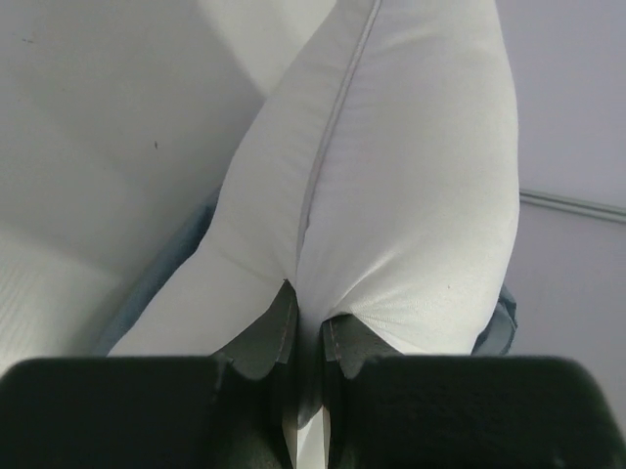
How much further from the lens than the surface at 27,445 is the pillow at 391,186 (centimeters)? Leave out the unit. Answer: 10.6
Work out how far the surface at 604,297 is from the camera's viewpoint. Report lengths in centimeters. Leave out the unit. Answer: 88.4
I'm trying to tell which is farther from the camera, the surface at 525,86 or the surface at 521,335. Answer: surface at 521,335
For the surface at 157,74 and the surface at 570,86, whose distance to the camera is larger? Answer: surface at 570,86
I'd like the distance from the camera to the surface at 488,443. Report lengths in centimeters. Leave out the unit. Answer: 2.9
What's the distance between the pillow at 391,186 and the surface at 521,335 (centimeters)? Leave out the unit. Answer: 96.0
